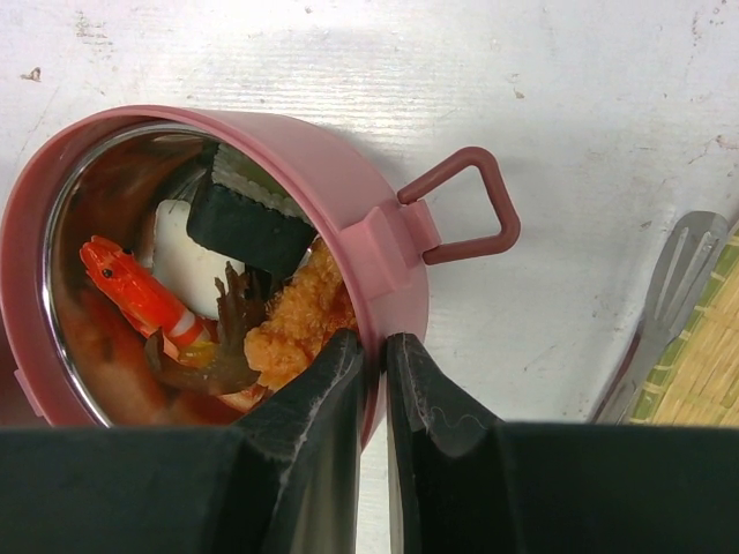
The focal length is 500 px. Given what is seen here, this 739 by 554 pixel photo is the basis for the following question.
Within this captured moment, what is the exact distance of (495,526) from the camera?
0.118 feet

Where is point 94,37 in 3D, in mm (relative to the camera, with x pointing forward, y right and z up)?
(244, -133, 116)

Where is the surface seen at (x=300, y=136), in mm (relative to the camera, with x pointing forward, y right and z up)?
(172, -23, 48)

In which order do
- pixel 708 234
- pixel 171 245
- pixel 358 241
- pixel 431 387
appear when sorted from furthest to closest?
pixel 708 234 → pixel 171 245 → pixel 358 241 → pixel 431 387

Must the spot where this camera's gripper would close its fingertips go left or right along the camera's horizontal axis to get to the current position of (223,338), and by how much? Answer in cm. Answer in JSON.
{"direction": "left", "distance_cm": 5.9}

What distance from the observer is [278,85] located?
24.0cm

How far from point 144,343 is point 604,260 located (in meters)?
0.215

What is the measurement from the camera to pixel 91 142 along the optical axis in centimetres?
16.6

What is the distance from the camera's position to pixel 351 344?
0.413 ft

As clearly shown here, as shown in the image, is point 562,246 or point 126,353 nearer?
point 126,353

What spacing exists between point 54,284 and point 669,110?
0.271 m

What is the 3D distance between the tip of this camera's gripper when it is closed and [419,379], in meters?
0.050

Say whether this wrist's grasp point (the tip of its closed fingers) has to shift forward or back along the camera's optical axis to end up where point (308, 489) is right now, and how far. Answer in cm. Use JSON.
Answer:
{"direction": "back", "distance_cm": 9.7}

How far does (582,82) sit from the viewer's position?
22.3cm

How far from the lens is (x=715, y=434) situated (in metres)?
0.033

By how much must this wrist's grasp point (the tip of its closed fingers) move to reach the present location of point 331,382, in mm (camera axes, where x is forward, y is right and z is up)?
(-50, -9, -3)

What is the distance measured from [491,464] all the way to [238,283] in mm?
166

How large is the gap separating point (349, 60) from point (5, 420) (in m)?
0.225

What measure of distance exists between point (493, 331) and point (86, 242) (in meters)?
0.186

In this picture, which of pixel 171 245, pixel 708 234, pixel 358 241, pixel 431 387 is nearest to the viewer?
pixel 431 387

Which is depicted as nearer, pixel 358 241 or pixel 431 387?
pixel 431 387

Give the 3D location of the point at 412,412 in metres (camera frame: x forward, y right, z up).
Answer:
(0.084, 0.007, -0.023)

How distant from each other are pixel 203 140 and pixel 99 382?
0.111 m

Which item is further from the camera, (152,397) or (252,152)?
(152,397)

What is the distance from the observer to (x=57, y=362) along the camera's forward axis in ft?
0.659

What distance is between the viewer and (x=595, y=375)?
10.06 inches

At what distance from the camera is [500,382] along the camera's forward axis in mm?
263
